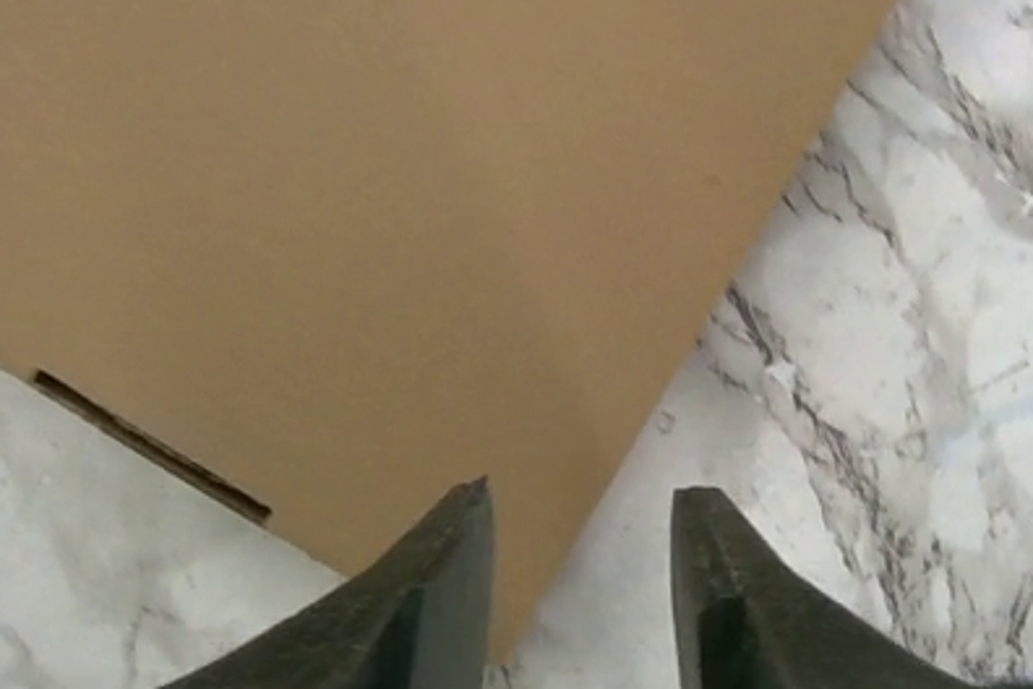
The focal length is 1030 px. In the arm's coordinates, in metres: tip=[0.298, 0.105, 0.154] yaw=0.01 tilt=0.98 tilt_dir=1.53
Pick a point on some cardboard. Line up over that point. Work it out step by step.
Cardboard: pixel (358, 123)
Going straight down, the gripper lands at: (563, 496)
Error right in the picture ≈ -0.046 m
Error up in the picture ≈ 0.083 m
Picture right, in the arm's axes = (cos(yaw), sin(yaw)) = (cos(0.01), sin(0.01)) = (1.000, 0.010)
Picture up, in the arm's axes = (-sin(yaw), cos(yaw)) = (-0.010, 1.000)
Move = error right × picture right + error up × picture up = -0.046 × (1.000, 0.010) + 0.083 × (-0.010, 1.000) = (-0.047, 0.083) m
Target = tip + move = (0.298, 0.105) + (-0.047, 0.083) = (0.251, 0.188) m
Distance to move = √((-0.047)² + 0.083²) = 0.095 m
Lined up already (within 0.02 m)? 0.095 ≥ 0.02, so no
